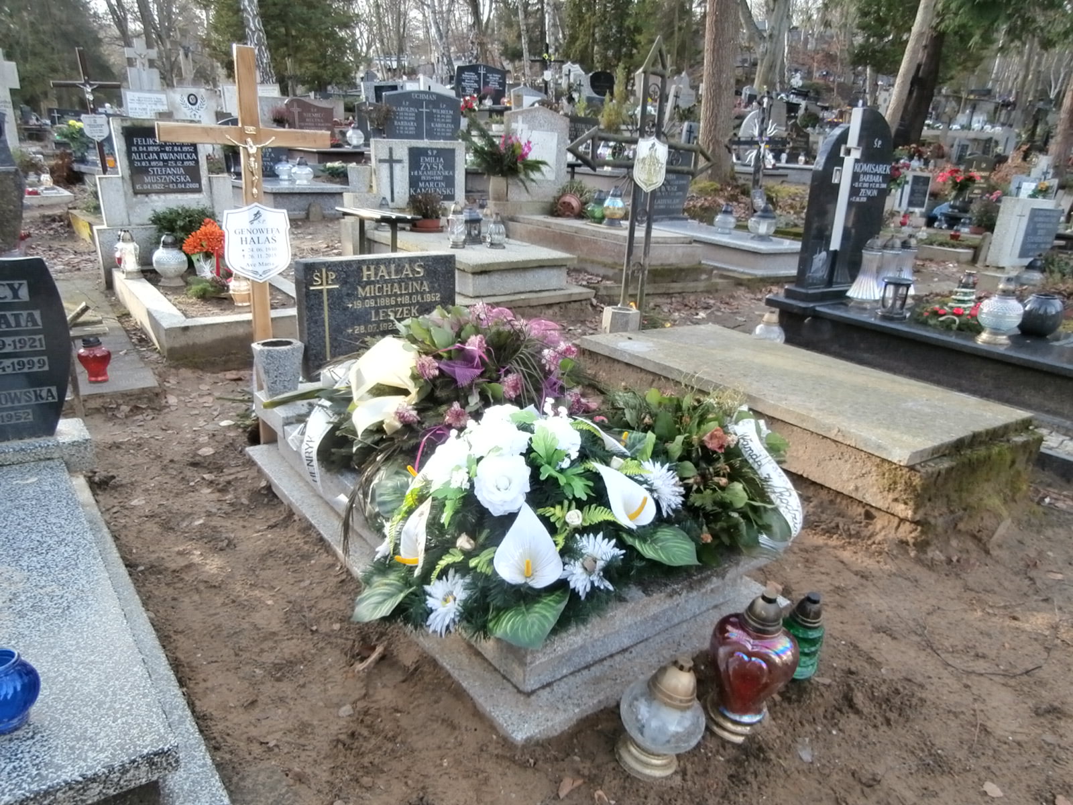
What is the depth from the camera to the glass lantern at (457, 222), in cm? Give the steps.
Edge pixels: (456, 202), (456, 248)
Physical size parallel to the image plane ≈ 32.7 cm
Size in the image = 248 - 202 = 46 px
Focal length ≈ 740 px
Depth = focal length · physical size / size in the image = 740 · 32.7 / 46 = 526.0 cm
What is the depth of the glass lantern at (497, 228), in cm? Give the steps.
Edge pixels: (497, 212), (494, 248)
Physical size parallel to the image plane ≈ 26.2 cm
Size in the image = √((497 - 494)² + (248 - 212)²) = 36 px
Depth = focal length · physical size / size in the image = 740 · 26.2 / 36 = 538.6 cm
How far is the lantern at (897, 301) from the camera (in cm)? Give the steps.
Edge pixels: (898, 276), (891, 319)
Physical size parallel to the image plane ≈ 22.5 cm
Size in the image = √((898 - 891)² + (319 - 276)²) = 44 px
Depth = focal length · physical size / size in the image = 740 · 22.5 / 44 = 378.4 cm
